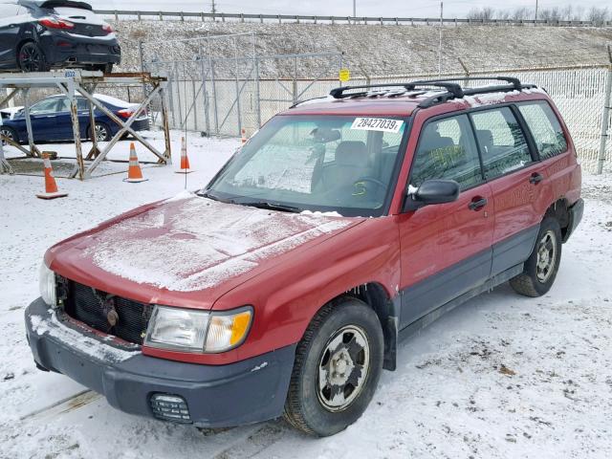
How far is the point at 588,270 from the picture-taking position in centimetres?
549

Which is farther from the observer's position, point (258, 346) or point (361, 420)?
point (361, 420)

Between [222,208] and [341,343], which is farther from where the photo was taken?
[222,208]

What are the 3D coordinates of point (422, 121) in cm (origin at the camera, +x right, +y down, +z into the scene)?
(74, -68, 354)

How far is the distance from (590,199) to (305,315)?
7.17 meters

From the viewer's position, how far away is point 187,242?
3014 millimetres

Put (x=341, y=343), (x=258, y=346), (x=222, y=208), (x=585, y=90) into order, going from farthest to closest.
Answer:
(x=585, y=90) > (x=222, y=208) > (x=341, y=343) > (x=258, y=346)

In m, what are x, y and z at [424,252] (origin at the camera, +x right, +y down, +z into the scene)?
(0.72, 0.14, 3.39)

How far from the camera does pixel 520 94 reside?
4.66 meters

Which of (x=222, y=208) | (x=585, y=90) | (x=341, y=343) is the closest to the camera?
(x=341, y=343)

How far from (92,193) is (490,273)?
754 cm

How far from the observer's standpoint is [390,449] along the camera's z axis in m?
2.85

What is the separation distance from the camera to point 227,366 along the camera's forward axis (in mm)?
2424

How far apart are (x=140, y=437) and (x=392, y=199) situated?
1907 mm

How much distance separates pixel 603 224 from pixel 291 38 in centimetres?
5573

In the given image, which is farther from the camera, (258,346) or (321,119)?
(321,119)

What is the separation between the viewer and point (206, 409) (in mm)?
2402

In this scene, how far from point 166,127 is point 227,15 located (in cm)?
5083

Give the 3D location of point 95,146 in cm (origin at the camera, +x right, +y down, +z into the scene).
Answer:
(-481, -189, 1275)

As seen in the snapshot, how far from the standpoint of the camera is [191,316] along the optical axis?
8.04 feet

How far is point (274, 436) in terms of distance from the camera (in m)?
3.00

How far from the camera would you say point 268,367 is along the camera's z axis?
253 cm

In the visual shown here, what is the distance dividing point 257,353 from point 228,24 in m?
61.5
